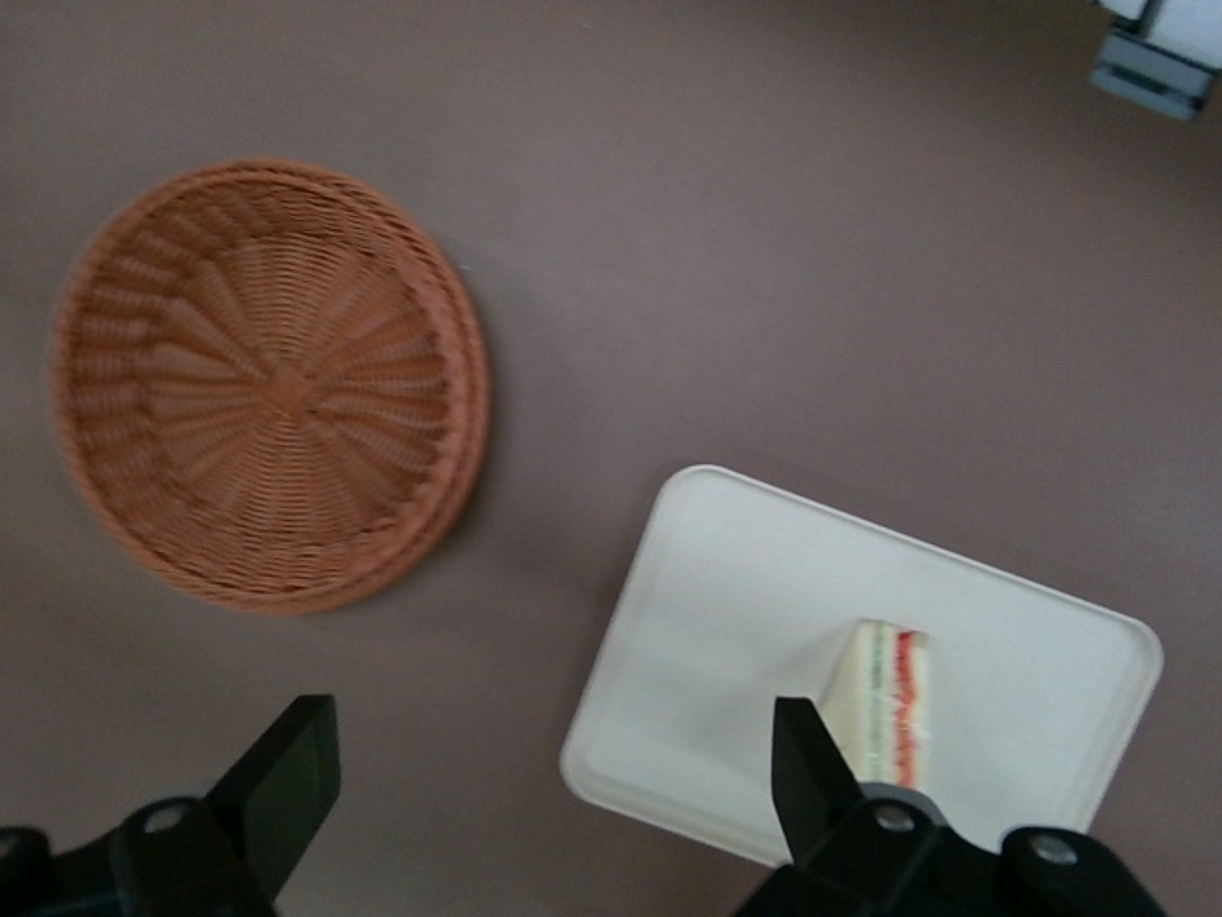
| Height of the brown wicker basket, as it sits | 0.056m |
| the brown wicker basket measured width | 0.289m |
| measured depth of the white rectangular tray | 0.531m |
